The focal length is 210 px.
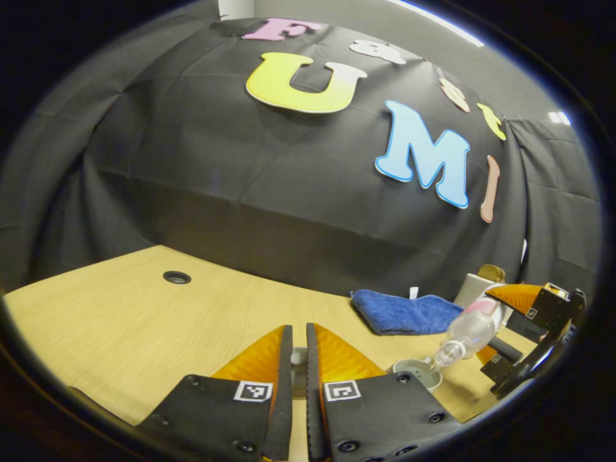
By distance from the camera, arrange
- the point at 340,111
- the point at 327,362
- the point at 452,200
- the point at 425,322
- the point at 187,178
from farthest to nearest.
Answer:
the point at 452,200 → the point at 340,111 → the point at 187,178 → the point at 425,322 → the point at 327,362

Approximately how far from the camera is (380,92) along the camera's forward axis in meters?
0.503

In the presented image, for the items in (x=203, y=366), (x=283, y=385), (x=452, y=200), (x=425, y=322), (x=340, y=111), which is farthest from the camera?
(x=452, y=200)

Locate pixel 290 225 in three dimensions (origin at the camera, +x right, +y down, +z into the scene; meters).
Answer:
(-0.043, -0.015, 0.495)

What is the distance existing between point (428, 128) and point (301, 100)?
43.9cm

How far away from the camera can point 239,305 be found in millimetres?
318

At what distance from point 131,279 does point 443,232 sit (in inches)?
31.57

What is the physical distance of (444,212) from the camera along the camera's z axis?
0.551 meters

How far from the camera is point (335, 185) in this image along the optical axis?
503 mm

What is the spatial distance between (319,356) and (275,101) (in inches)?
23.38

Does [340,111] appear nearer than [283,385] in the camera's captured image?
No

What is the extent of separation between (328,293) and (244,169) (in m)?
0.424

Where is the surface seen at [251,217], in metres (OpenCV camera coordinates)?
(-0.136, -0.038, 0.479)

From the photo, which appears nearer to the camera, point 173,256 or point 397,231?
point 173,256

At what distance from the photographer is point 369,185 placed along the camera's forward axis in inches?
20.29

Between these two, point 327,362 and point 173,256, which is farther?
point 173,256

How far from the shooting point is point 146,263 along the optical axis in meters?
0.332

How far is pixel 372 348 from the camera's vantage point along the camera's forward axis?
0.904ft

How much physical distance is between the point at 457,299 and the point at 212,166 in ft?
2.935

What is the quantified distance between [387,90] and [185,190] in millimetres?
727

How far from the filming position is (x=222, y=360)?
16.5cm

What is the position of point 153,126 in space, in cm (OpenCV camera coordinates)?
(-42.8, -34.2, 38.3)

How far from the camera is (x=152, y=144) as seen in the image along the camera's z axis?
39.3cm
